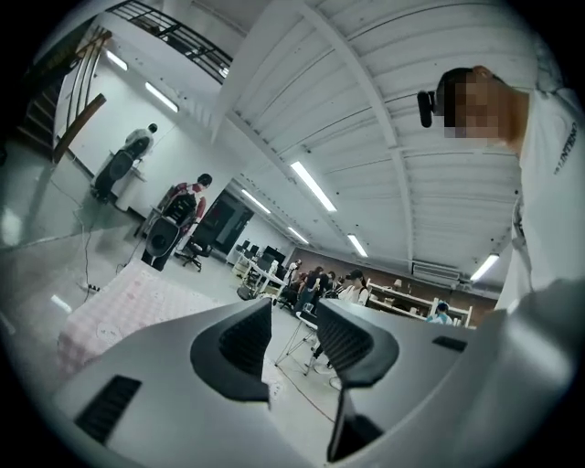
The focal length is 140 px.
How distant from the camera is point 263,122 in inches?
76.65

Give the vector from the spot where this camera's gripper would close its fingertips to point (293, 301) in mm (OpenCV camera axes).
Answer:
(-3, 1977, 3758)

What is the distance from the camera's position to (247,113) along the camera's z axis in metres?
1.869

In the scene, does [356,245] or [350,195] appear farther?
[356,245]

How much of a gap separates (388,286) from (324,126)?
4204 mm

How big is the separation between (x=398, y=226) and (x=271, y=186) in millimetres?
3279

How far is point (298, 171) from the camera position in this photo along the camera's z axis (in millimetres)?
2059

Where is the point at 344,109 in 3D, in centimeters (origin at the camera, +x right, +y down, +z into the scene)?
(59.7, -147.3, 125.6)

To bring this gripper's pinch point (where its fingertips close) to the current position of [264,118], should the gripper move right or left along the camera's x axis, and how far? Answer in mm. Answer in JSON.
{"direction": "left", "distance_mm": 484}

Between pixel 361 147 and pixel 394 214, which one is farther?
pixel 394 214

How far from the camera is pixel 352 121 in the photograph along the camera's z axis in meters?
1.343

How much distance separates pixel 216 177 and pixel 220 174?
0.151 meters

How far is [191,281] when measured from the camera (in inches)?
80.20

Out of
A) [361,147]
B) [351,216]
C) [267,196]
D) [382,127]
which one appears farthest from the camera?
[267,196]

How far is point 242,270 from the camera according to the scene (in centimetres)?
449.1

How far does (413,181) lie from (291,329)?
130.88 inches

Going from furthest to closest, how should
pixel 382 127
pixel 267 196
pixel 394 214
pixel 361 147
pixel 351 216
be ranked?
pixel 267 196
pixel 351 216
pixel 394 214
pixel 361 147
pixel 382 127

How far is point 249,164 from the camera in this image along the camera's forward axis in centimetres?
326.9

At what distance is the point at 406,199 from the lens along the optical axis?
165.4cm

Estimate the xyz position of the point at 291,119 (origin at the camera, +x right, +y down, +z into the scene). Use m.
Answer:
(-0.038, -1.687, 1.703)

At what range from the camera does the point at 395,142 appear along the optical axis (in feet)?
3.705

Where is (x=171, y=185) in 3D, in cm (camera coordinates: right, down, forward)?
(-265.7, -104.8, 233.3)

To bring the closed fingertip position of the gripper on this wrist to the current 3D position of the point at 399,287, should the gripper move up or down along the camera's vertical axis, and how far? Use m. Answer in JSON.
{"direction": "down", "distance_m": 1.445}

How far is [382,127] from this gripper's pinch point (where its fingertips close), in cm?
175.8

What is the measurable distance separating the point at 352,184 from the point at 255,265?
3017 mm

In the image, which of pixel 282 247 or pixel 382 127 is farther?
pixel 282 247

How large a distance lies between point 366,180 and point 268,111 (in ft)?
6.266
